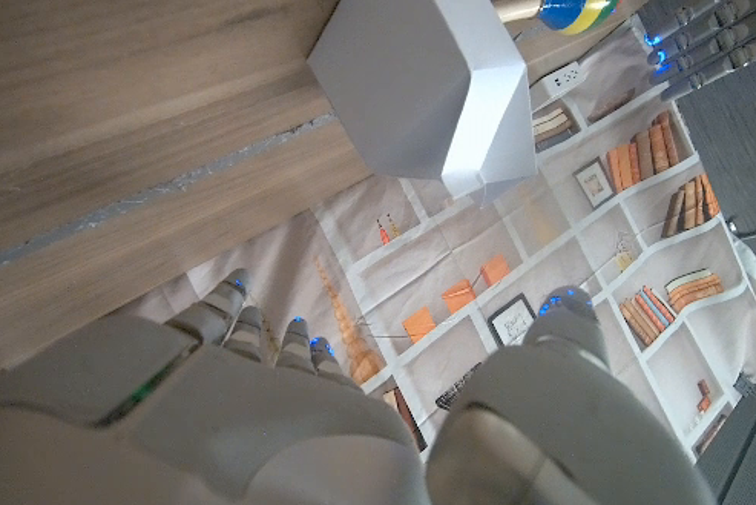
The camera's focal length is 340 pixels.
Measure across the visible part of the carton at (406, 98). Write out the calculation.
Actual span ≈ 11.9 cm
Edge pixels: (328, 98), (529, 98)
Apparent span = 529 − 328 = 201 px
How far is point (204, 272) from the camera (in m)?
0.488
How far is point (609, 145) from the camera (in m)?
0.774
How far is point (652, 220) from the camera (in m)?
0.796
